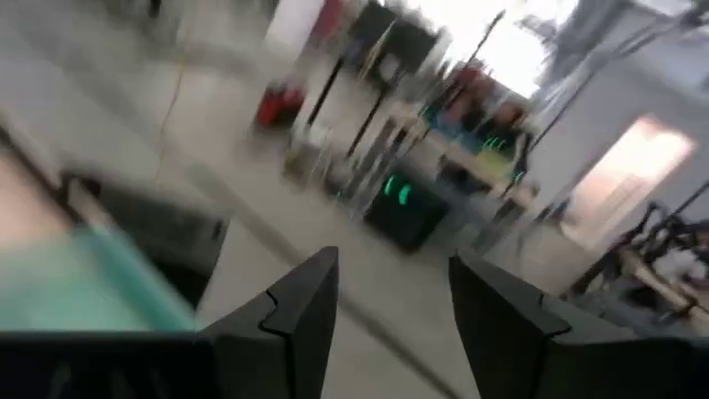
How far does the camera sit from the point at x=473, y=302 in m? 0.09 metres
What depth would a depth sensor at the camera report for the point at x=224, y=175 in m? 2.28 metres
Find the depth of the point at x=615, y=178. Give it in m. 3.59 metres
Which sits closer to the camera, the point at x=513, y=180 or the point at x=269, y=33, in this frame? the point at x=513, y=180
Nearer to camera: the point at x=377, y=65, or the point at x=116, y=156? the point at x=116, y=156
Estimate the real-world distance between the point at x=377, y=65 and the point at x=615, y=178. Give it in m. 2.76 metres
